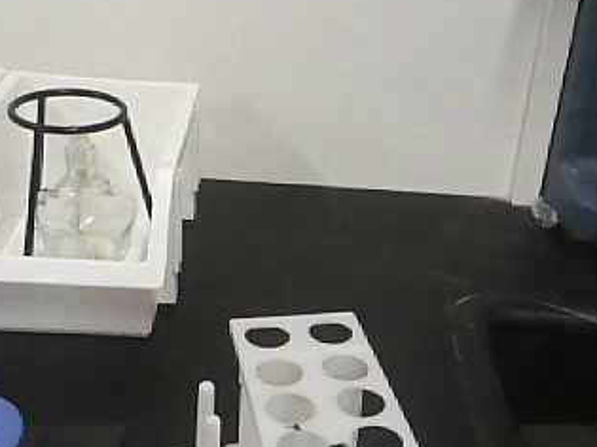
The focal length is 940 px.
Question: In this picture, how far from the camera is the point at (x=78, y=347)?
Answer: 636 mm.

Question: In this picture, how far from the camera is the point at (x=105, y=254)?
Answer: 708 mm.

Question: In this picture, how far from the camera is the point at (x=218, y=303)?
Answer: 696 mm.

